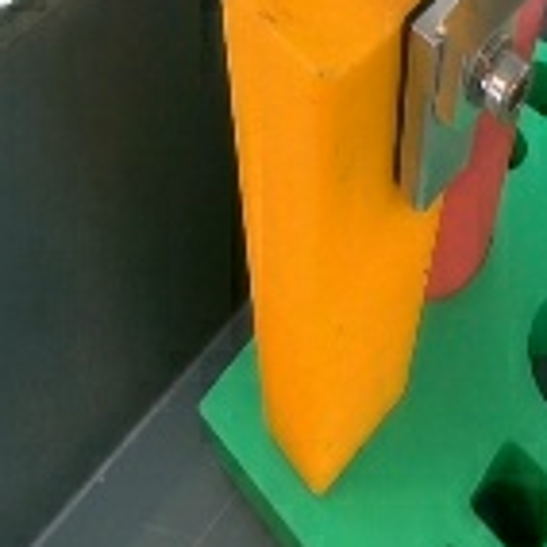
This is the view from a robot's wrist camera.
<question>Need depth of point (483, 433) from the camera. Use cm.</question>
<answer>Approximately 22.5 centimetres</answer>
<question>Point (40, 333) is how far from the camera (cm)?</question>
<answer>Approximately 25.5 centimetres</answer>
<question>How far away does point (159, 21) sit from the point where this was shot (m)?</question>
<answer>Approximately 0.246 metres</answer>
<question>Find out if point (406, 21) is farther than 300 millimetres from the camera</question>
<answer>Nope</answer>
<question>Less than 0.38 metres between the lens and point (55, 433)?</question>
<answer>Yep</answer>
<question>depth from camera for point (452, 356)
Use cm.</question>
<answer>Approximately 24.0 centimetres</answer>
